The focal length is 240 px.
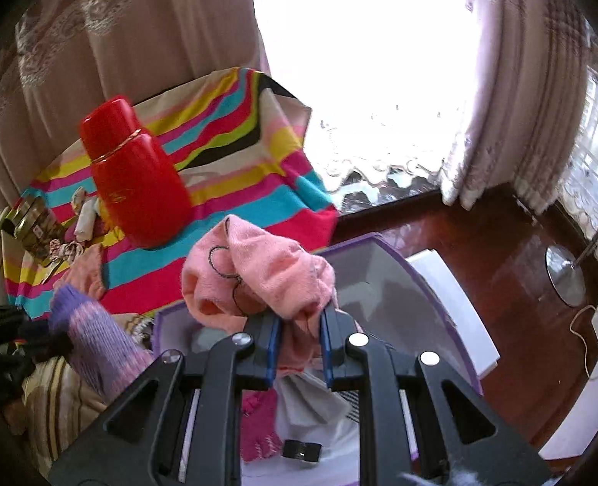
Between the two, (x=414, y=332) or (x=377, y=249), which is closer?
(x=414, y=332)

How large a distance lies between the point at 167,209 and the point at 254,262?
0.869ft

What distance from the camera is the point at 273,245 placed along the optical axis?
12.4 cm

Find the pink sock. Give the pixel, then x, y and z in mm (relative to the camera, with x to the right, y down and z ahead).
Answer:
(256, 277), at (-20, 17, 112)

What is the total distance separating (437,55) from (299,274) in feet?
3.567

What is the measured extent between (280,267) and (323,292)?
2.4cm

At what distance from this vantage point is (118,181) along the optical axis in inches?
9.42

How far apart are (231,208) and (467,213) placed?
4.326 feet

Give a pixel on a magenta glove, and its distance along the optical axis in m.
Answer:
[258,431], 0.234 m

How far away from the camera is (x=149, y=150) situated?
0.849 ft

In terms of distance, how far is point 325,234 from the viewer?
1.055 feet

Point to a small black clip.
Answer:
(302, 450)

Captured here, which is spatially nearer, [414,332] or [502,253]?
[414,332]

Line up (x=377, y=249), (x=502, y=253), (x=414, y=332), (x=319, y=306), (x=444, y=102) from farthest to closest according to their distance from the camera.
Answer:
(x=502, y=253) → (x=444, y=102) → (x=377, y=249) → (x=414, y=332) → (x=319, y=306)

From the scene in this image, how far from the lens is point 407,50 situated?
62.3 centimetres

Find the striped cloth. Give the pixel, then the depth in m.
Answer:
(237, 146), 0.480 m

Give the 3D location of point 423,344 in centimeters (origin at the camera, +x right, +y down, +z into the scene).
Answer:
(14.6, 12.1, 23.3)

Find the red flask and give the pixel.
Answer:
[135, 189]

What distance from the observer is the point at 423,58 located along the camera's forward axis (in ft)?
2.115

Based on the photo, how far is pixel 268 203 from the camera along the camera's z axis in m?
0.363

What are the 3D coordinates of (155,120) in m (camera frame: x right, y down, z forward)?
(-0.433, -0.364, 0.547)

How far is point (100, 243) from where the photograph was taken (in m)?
0.361
